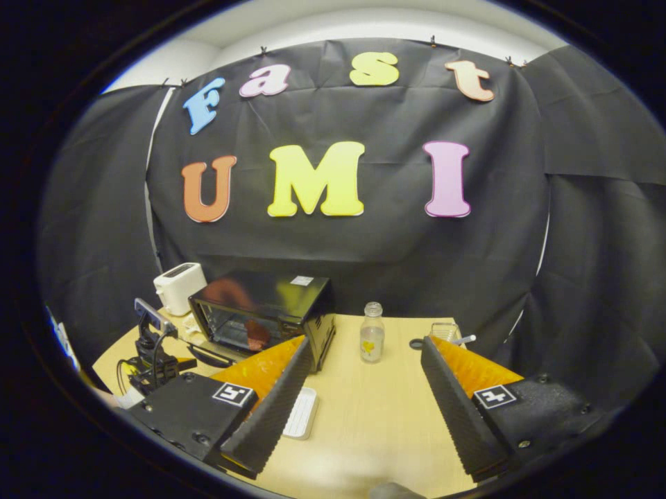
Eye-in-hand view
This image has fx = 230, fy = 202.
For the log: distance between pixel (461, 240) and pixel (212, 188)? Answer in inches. 40.1 in or so.
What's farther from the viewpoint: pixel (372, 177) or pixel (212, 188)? Probably pixel (212, 188).
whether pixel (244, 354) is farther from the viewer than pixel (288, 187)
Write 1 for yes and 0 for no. 0
